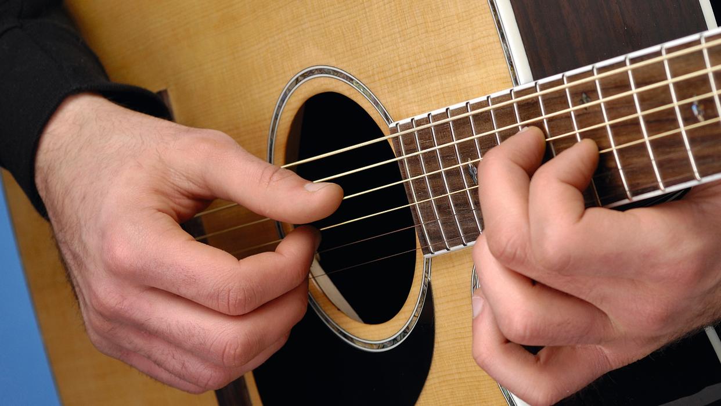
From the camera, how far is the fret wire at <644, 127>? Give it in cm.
25.4 centimetres
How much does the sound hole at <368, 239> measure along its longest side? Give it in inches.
4.4 inches
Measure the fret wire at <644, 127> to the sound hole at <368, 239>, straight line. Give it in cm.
13.8 centimetres
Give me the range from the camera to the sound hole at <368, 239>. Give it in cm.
34.9 centimetres
